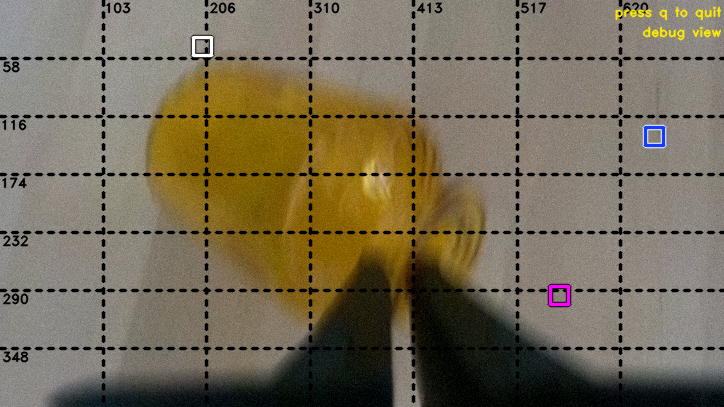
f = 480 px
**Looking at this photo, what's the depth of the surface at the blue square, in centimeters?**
Depth: 22 centimetres.

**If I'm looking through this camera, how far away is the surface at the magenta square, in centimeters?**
It's about 20 centimetres away.

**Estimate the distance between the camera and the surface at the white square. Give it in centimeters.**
The depth is 19 centimetres.

